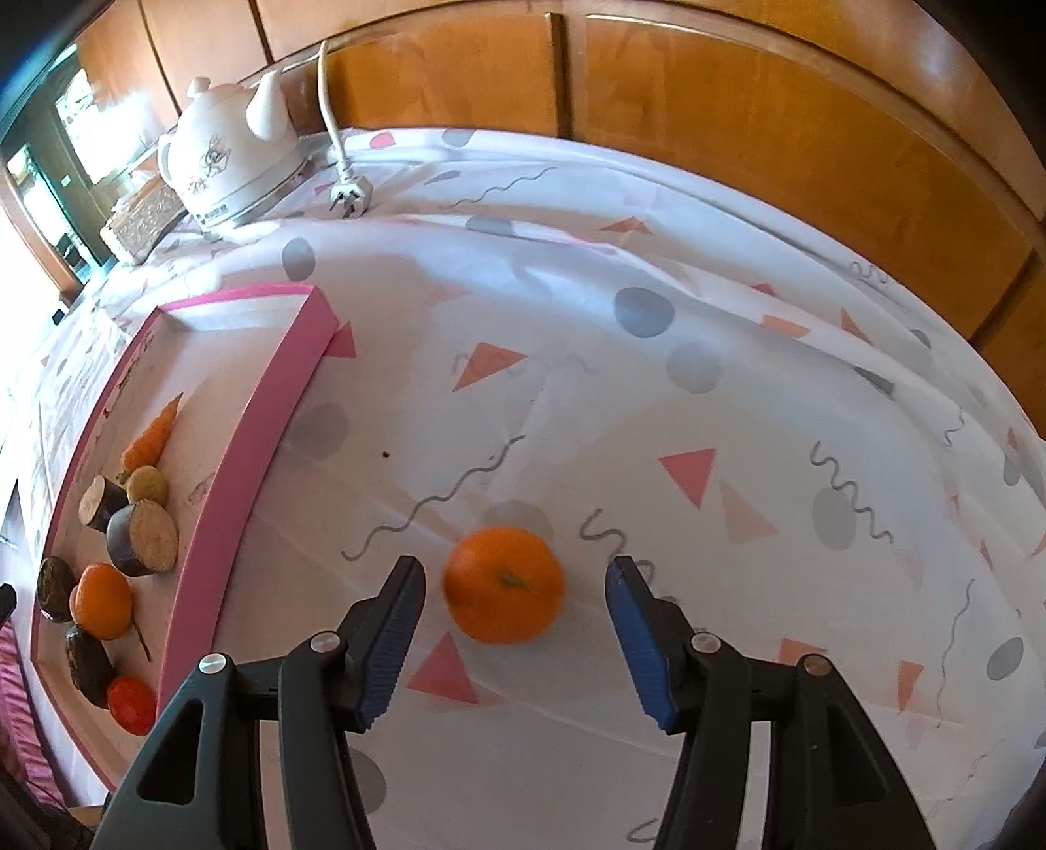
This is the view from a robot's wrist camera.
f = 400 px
Distance, the loose orange at column 504, row 586 to the counter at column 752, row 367? Answer in mm. Leave out the unit.
152
Say the depth of the counter. Answer in mm. Leave out the unit.
166
What width must the gripper clear to close on the loose orange? Answer in mm. Leave out the unit.
38
Who is nearer to the camera, the pink tray or the loose orange?
loose orange
